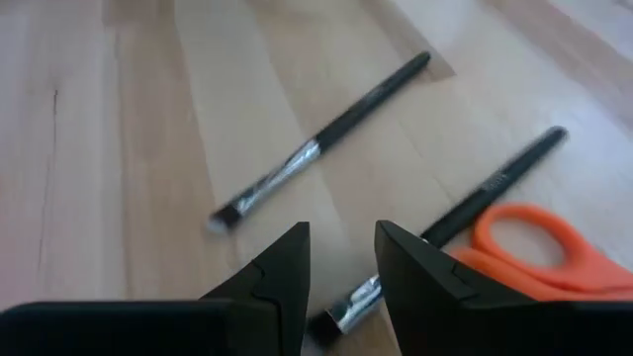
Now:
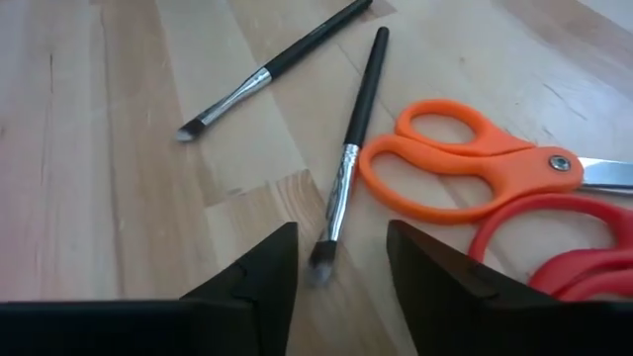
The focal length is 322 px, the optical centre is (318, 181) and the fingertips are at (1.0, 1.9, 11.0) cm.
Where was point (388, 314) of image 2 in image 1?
out of view
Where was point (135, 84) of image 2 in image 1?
[156, 145]
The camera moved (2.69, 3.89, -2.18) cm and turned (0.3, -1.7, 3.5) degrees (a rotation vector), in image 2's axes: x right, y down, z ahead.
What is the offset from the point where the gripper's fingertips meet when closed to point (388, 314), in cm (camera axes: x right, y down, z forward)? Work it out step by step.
Same point in image 1: out of view, so can't triangulate
Estimated depth: about 9.7 cm
Right of the camera = (x - centre x) * depth / focal length = (388 - 318) * 9.7 / 322 = 2.1 cm
Down from the camera = (y - centre y) * depth / focal length = (314 - 181) * 9.7 / 322 = 4.0 cm
From the fingertips = (right, down, depth) - fingertips = (2.1, 4.0, 9.7) - (1.0, 1.9, 11.0) = (1.1, 2.1, -1.3) cm
Between the fingers? maybe
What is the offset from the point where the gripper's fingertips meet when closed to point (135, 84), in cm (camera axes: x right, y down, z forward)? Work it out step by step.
Same point in image 1: (156, 145)
Lens distortion: small
With the camera's turn undone = (156, 145) rotated by (-0.3, 1.7, -3.5) degrees = (166, 157)
Shift in y = 157 - 84 = 73 px
Pixels from centre = 157 - 181 = -24 px
Depth = (focal length * move down - pixels from centre * move ahead) / shift = (322 * 3.89 - (-24) * (-2.18)) / 73 = (1252.58 - 52.32) / 73 = 1200.26 / 73 = 16.4 cm
Right of the camera = (x - centre x) * depth / focal length = (135 - 318) * 16.4 / 322 = -9.3 cm
Down from the camera = (y - centre y) * depth / focal length = (84 - 181) * 16.4 / 322 = -4.9 cm
From the fingertips = (right, down, depth) - fingertips = (-9.3, -4.9, 16.4) - (1.0, 1.9, 11.0) = (-10.3, -6.8, 5.4) cm
Between the fingers? no
